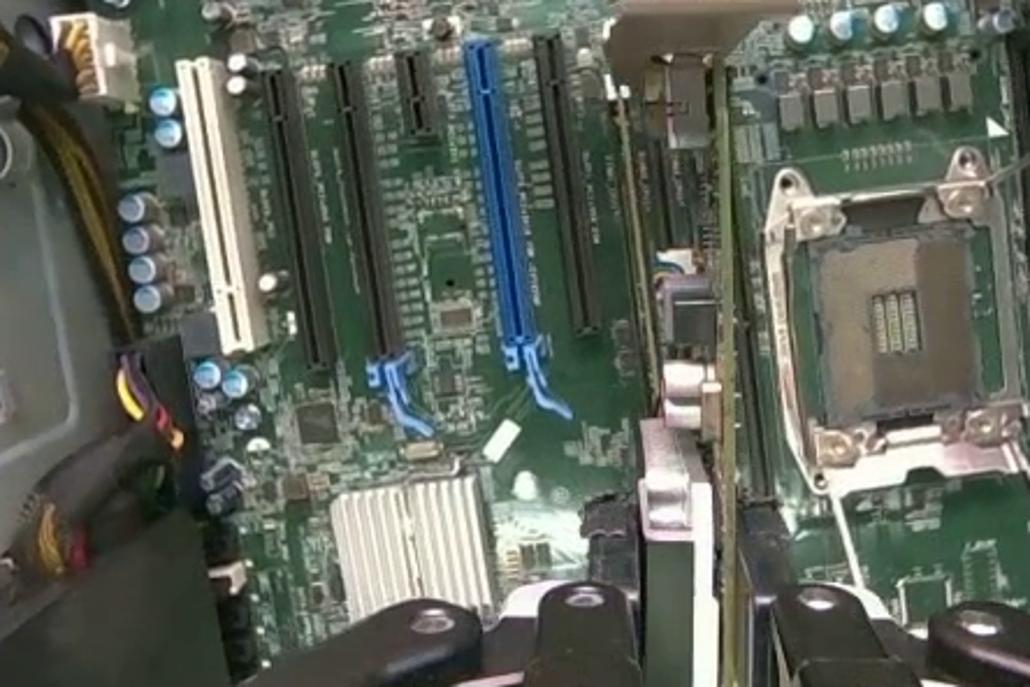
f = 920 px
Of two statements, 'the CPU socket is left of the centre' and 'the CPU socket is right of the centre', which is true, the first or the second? the second
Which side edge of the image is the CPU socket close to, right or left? right
